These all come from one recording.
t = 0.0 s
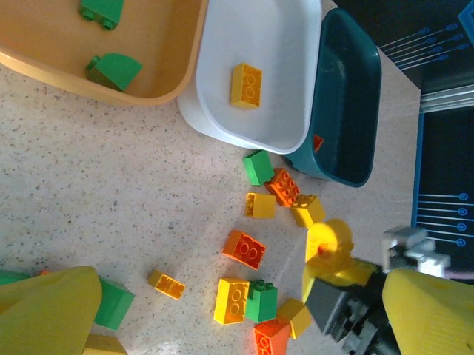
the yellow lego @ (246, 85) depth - 35 cm
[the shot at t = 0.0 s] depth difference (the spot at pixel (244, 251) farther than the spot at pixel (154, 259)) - 5 cm
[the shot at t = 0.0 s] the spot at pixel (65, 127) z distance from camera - 25 cm
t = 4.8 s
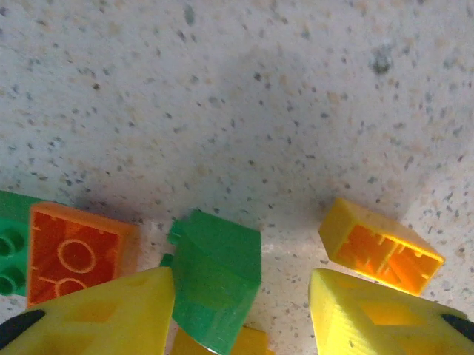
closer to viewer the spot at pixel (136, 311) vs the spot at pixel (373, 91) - the spot at pixel (136, 311)
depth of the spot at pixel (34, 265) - 10 cm
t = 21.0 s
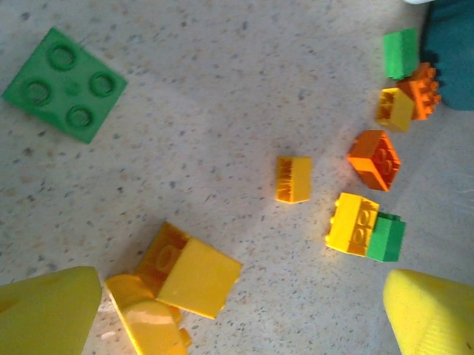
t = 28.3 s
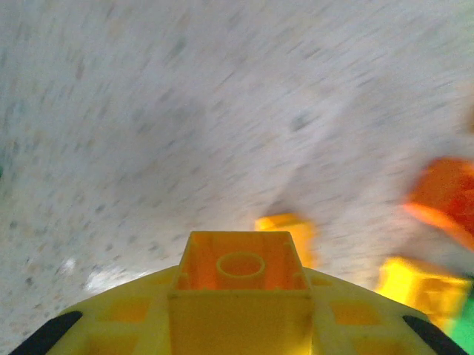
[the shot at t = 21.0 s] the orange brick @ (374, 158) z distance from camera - 24 cm
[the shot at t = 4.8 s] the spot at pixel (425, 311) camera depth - 6 cm
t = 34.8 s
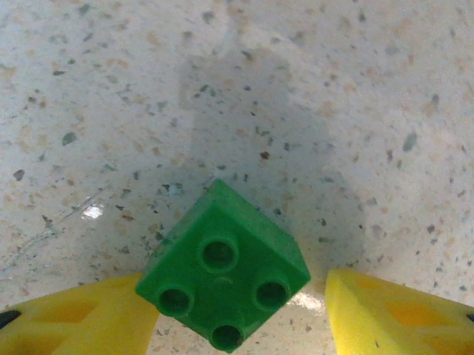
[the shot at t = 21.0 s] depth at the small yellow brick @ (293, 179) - 19 cm
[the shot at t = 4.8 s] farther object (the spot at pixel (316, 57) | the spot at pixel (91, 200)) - the spot at pixel (91, 200)
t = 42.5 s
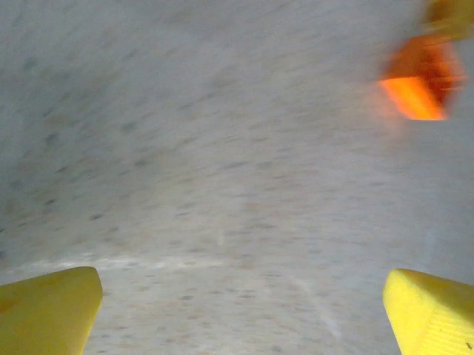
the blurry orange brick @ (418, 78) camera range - 18 cm
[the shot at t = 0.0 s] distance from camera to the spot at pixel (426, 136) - 78 cm
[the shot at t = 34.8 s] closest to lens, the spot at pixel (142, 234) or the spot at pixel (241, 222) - the spot at pixel (241, 222)
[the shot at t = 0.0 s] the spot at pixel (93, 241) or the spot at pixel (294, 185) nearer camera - the spot at pixel (93, 241)
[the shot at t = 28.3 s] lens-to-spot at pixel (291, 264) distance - 8 cm
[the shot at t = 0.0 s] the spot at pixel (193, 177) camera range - 33 cm
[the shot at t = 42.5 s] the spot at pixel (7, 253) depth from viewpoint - 11 cm
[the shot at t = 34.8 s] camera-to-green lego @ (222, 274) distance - 7 cm
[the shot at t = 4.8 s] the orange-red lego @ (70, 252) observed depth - 10 cm
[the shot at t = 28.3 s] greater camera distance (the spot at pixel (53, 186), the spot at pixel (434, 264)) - the spot at pixel (434, 264)
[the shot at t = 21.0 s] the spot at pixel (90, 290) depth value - 9 cm
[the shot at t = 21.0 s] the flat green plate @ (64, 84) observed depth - 11 cm
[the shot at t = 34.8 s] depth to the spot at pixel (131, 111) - 8 cm
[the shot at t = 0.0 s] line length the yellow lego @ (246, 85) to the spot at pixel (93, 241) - 24 cm
